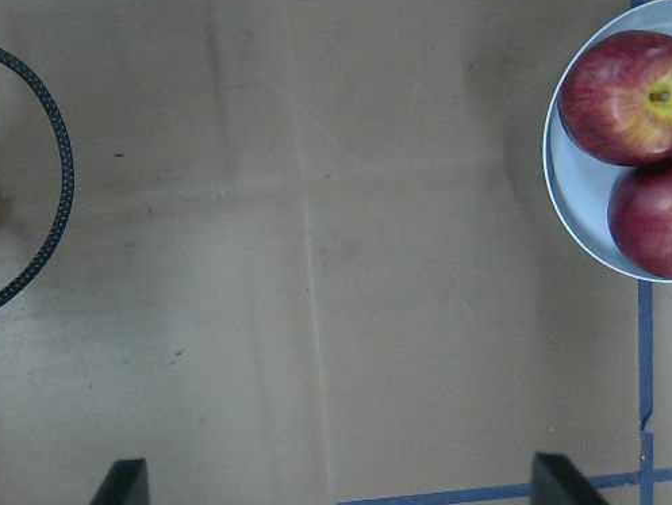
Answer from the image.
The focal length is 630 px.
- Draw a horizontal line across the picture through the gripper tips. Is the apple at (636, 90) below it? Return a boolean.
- False.
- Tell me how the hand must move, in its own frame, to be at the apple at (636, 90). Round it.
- Move 7 in to the right, 5 in up and 8 in forward.
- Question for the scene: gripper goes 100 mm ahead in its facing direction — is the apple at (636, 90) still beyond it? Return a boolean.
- True
